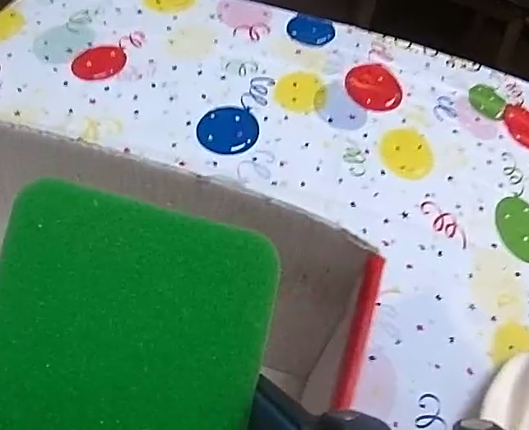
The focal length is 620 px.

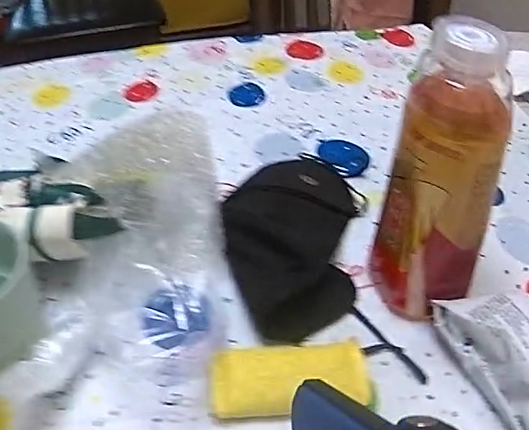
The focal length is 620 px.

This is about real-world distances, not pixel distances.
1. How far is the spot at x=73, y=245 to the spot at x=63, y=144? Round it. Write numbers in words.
twenty centimetres
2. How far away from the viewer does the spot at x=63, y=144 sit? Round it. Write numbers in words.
fifty-three centimetres
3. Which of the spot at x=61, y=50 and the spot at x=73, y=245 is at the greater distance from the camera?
the spot at x=61, y=50
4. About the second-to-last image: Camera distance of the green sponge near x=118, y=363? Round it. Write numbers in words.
thirteen centimetres
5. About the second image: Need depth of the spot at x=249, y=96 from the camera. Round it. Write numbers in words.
fifty-nine centimetres
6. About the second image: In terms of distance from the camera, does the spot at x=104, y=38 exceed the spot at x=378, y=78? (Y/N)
Y
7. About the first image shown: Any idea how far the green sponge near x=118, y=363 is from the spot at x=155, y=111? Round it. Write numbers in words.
twenty-eight centimetres
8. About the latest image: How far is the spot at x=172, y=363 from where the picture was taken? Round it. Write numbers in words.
thirty-six centimetres
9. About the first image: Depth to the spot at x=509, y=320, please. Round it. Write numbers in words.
thirty-three centimetres
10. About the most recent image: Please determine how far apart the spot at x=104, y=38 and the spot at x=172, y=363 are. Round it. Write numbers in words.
one hundred thirty-one centimetres
